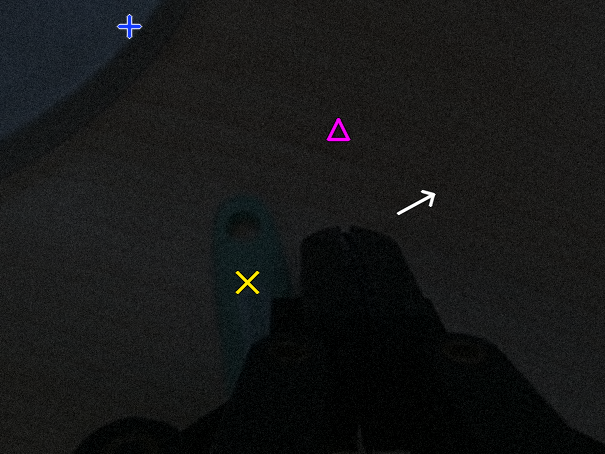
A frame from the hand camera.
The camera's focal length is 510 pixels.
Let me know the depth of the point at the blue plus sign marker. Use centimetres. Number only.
12.9

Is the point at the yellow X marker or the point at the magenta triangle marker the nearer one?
point at the yellow X marker

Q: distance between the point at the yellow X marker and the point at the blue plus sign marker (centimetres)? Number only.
7.3

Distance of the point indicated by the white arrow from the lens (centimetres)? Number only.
12.6

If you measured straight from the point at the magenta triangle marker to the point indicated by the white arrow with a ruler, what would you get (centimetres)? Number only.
3.0

